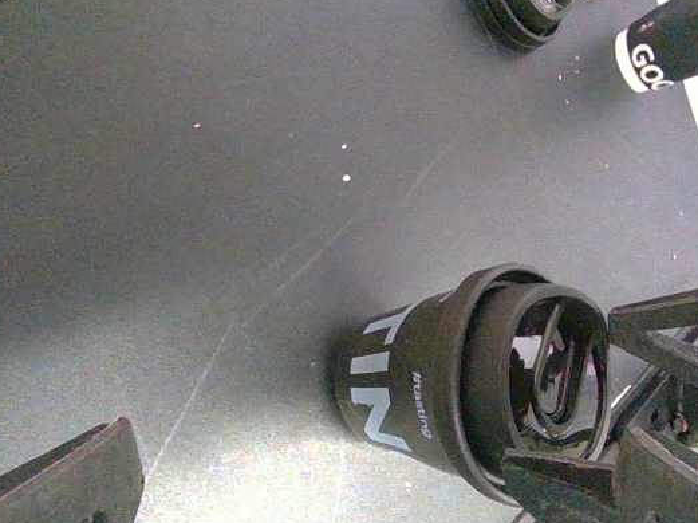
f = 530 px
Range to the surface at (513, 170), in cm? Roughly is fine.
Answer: ~36 cm.
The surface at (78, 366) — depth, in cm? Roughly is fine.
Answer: ~19 cm.
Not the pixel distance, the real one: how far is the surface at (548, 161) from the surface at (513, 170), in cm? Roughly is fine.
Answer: ~5 cm.
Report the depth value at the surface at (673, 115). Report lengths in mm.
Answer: ~541 mm.
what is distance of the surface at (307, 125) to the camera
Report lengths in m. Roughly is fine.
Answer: ~0.27 m.
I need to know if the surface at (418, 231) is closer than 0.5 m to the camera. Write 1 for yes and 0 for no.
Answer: 1
